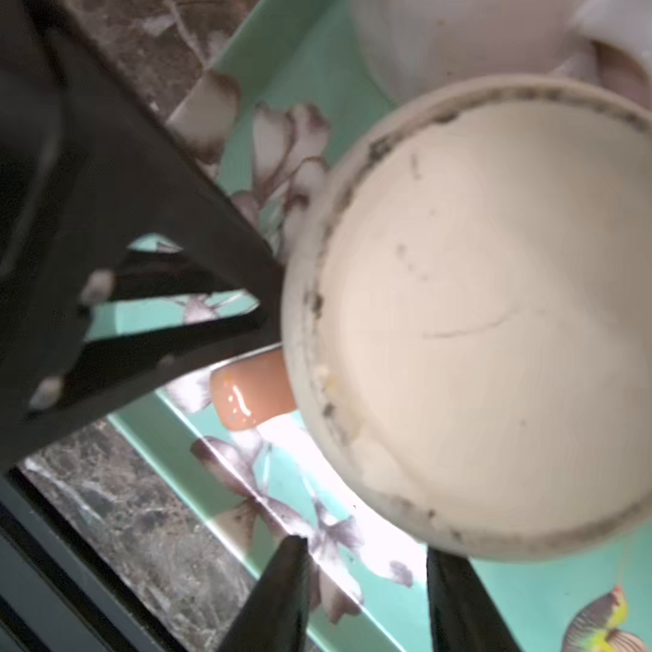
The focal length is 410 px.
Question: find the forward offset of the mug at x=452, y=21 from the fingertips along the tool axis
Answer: Approx. 62 mm.

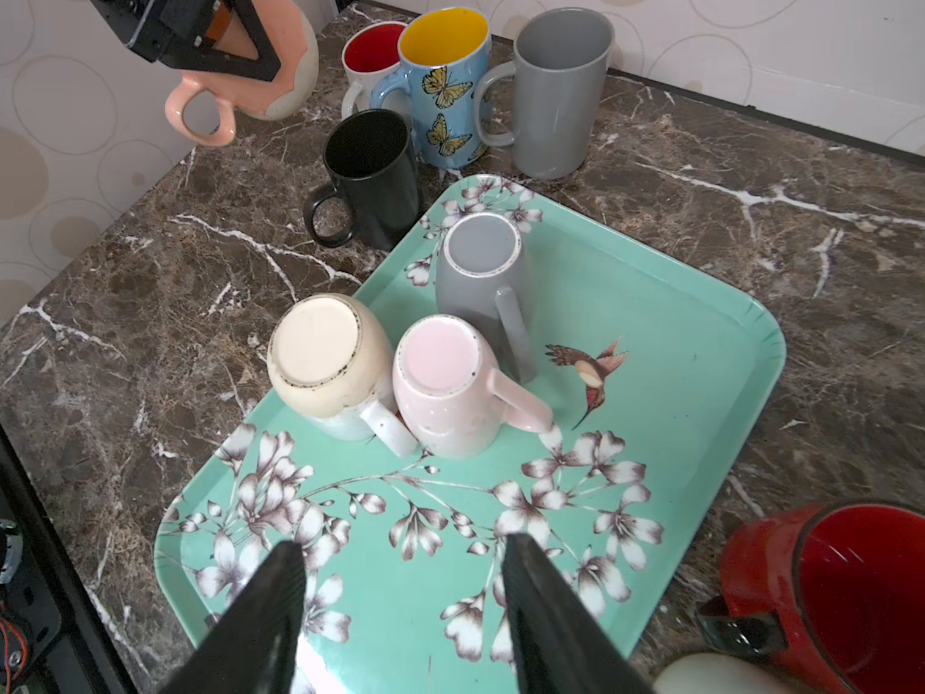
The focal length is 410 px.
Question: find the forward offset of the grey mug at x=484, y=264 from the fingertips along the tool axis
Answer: Approx. 199 mm.

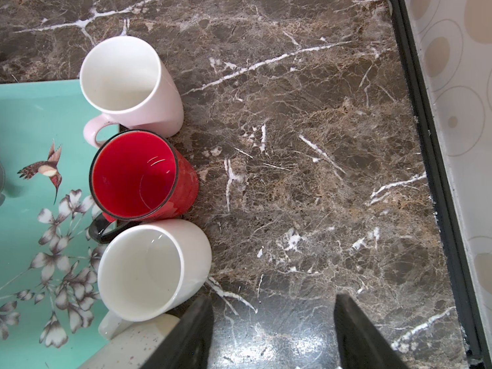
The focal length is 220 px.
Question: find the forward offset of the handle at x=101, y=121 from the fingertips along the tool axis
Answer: Approx. 168 mm.

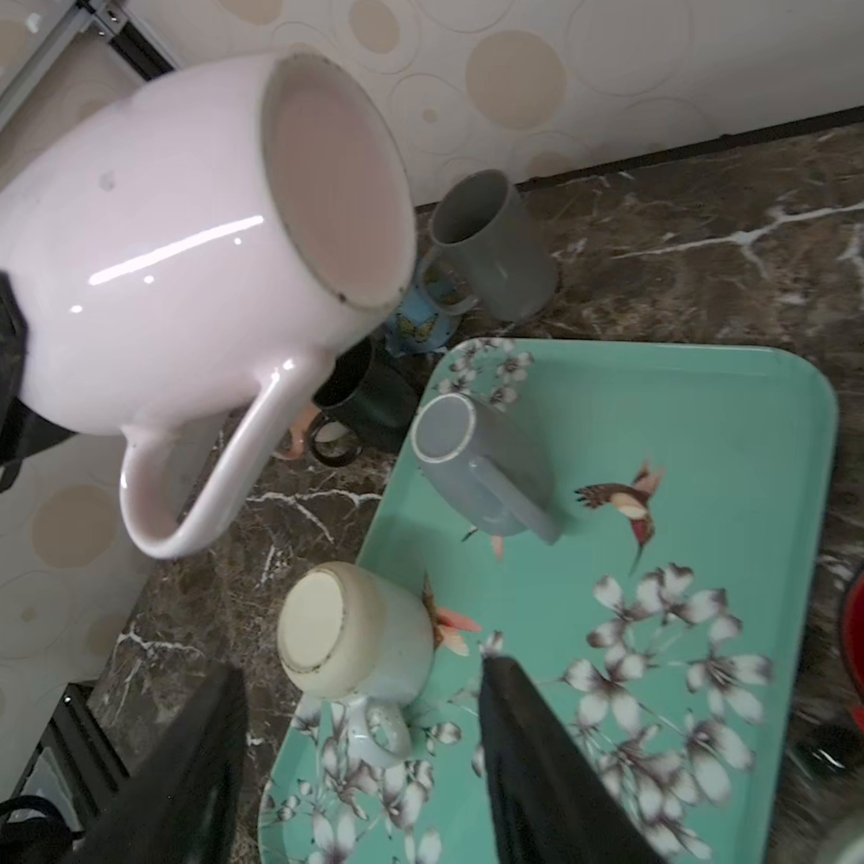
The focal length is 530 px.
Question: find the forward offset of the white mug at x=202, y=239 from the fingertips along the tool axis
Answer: Approx. 38 mm.

